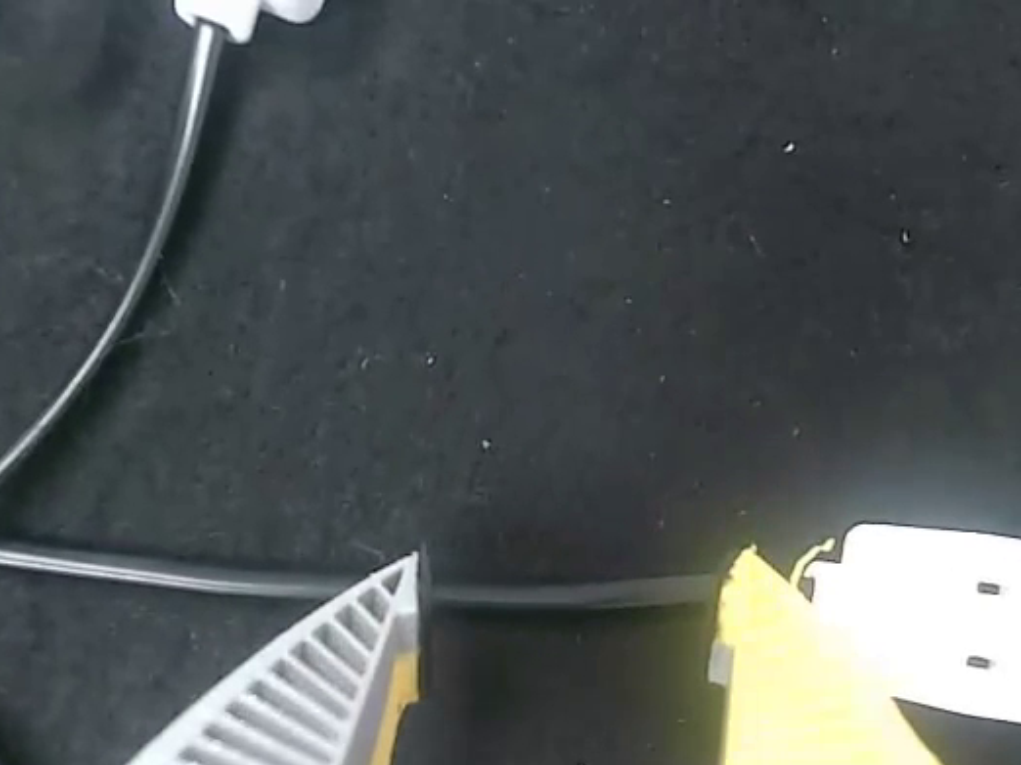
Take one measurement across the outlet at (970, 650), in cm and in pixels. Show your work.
Physical span ≈ 3.0 cm
Edges: (961, 715), (989, 534)
Span in the image = √((989 - 961)² + (715 - 534)²) = 183 px
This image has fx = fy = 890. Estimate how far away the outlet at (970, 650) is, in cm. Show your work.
Depth = focal length · physical span / span in the image = 890 · 3.0 / 183 = 14.6 cm
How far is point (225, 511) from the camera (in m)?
0.143
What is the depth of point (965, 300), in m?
0.171
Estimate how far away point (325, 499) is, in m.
0.146
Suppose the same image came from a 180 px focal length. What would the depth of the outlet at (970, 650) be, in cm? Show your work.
Depth = focal length · physical span / span in the image = 180 · 3.0 / 183 = 3.0 cm
